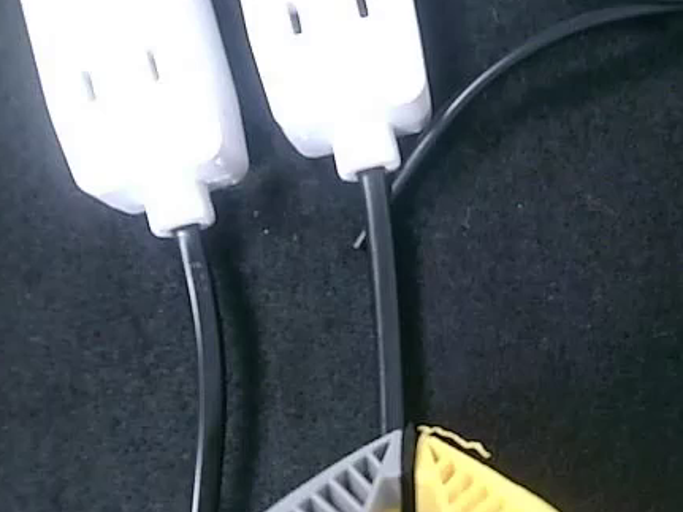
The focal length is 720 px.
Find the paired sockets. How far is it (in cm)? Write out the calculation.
Location: (341, 49)
Opposite edges: (261, 82), (423, 49)
Size in pixels = √((423 - 261)² + (82 - 49)²) = 165 px
Actual size ≈ 2.9 cm
Depth = focal length × actual size / size in pixels = 720 × 2.9 / 165 = 12.7 cm
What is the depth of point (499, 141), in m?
0.141
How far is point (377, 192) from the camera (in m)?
0.131
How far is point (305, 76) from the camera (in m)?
0.125
